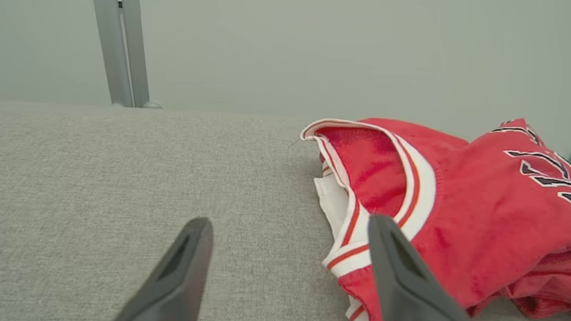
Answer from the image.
**Question:** In this image, is the surface at column 542, row 232 over 20 inches away from the camera?
Options: No | Yes
**Answer:** No

**Question:** How far from the camera would you say the garment at column 481, row 222 is?
Options: 16.6 inches | 8.6 inches
**Answer:** 8.6 inches

**Question:** What is the distance between the camera and the surface at column 51, row 72?
Options: 6.7 inches | 13.8 inches | 28.3 inches
**Answer:** 28.3 inches

**Question:** How far is the surface at column 281, row 5 beyond the surface at column 285, row 301 as seen from the camera?
Options: 39.2 inches | 18.7 inches
**Answer:** 18.7 inches

